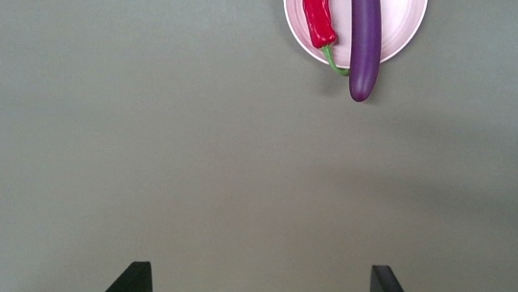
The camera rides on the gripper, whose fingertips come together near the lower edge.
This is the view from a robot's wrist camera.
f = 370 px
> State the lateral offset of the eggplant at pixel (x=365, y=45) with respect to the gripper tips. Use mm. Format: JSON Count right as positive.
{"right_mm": 117}
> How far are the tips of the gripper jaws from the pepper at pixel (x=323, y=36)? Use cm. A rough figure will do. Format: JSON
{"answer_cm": 43}
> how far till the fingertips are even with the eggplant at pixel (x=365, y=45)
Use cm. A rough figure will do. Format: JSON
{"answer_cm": 35}
